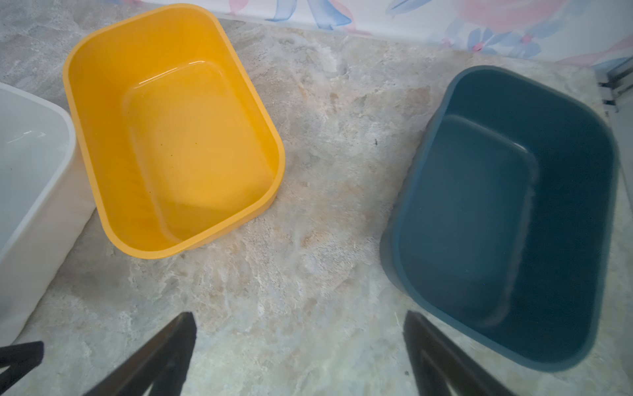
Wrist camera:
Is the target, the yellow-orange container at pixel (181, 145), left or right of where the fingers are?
Left.

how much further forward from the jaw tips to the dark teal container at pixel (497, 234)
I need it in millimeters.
142 mm along the approach axis.

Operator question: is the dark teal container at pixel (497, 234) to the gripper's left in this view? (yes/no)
No.

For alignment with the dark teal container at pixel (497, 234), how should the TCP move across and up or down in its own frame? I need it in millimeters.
It's 226 mm to the right and 60 mm down.

